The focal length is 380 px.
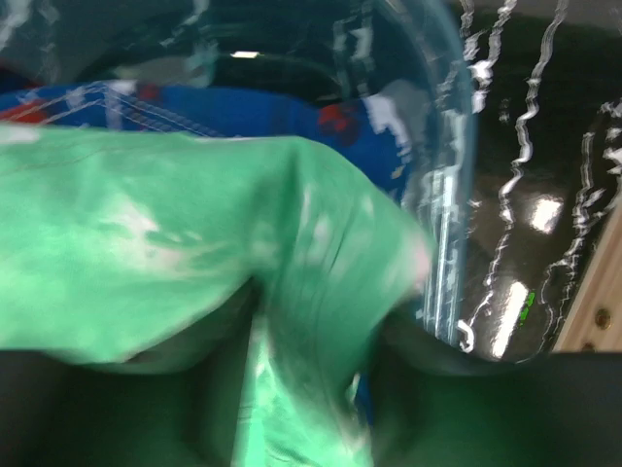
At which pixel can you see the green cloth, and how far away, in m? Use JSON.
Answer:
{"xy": [147, 224], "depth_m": 0.131}

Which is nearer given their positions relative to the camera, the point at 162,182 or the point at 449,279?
the point at 162,182

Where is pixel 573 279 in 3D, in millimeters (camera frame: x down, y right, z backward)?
(27, 167, -239)

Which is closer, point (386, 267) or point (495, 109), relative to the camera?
point (386, 267)

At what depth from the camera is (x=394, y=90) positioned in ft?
0.69

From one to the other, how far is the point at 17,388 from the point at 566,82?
0.840ft

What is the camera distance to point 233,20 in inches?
8.00

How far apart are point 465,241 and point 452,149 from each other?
58 mm

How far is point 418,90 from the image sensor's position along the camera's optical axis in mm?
210

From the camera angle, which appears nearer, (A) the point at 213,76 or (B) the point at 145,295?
(B) the point at 145,295

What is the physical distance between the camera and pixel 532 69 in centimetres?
20.3

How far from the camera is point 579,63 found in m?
0.20

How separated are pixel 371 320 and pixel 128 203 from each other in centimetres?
9.1

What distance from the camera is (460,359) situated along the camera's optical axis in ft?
0.23

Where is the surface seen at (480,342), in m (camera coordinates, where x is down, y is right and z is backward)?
(0.072, 0.115, -0.257)

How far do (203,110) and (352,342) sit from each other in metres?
0.12

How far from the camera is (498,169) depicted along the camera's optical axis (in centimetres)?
22.0

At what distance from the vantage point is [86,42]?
211 millimetres

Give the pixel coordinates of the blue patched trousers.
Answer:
(244, 108)
